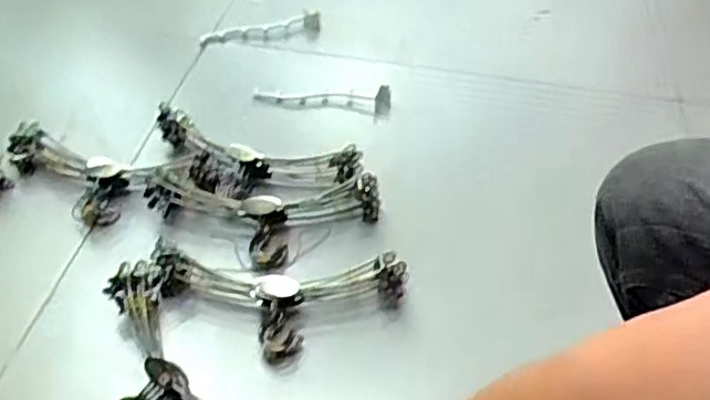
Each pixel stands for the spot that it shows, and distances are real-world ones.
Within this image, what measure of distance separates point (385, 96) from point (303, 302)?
0.401 metres

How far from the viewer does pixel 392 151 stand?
1.192 metres

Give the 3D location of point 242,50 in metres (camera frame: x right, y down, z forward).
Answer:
(-0.194, -0.259, 1.203)

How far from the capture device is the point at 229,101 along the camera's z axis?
1304 millimetres

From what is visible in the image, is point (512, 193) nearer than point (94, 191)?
No

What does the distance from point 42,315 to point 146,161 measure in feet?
0.941

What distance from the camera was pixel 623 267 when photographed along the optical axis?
480mm

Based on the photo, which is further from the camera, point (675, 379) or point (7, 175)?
point (7, 175)

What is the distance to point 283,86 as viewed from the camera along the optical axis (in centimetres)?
124.4

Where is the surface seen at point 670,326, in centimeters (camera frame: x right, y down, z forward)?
(13.9, 5.6, 30.6)

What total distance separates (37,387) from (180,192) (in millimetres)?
271

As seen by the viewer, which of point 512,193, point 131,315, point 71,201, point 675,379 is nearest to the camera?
point 675,379

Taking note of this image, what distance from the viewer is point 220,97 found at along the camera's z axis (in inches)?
51.56

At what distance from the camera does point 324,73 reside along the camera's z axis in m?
1.176

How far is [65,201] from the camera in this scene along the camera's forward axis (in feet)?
2.967

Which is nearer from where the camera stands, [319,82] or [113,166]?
[113,166]

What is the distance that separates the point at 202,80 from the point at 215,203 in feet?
1.583

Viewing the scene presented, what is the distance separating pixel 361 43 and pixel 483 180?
1.282 feet

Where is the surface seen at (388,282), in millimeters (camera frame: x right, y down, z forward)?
(38, 92, 775)

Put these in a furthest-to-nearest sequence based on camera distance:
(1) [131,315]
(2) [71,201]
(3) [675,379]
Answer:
(2) [71,201]
(1) [131,315]
(3) [675,379]

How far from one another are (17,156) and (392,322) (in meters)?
0.551

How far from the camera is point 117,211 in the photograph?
2.961 feet

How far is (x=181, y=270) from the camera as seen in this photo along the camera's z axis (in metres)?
0.797
